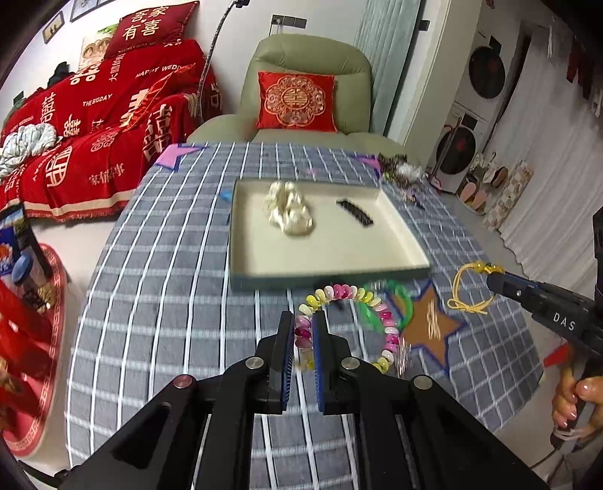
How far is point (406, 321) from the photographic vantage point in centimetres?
27.3

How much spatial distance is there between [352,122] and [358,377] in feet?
4.610

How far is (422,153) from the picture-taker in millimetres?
1325

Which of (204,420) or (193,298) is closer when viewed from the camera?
(204,420)

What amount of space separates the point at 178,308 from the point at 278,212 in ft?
0.632

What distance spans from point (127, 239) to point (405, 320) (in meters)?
0.426

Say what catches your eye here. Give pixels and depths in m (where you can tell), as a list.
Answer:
- shallow tray (328, 275): 0.273 m
- gold hair clip (432, 321): 0.281 m
- yellow cord bracelet (458, 287)

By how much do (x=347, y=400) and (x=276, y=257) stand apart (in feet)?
0.862

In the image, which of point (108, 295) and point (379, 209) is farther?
point (379, 209)

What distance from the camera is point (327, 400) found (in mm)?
60

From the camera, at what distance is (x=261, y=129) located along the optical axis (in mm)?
1042

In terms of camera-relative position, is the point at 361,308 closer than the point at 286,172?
Yes

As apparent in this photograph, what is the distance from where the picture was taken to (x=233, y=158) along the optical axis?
0.516m

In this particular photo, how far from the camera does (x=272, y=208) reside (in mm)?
345

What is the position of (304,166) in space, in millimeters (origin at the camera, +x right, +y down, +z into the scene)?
(7, -187, 534)

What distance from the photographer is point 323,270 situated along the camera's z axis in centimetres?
31.5

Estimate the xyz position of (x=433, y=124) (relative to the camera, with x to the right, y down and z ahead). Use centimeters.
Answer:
(82.4, -77.8, 116.3)

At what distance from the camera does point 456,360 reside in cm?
23.9
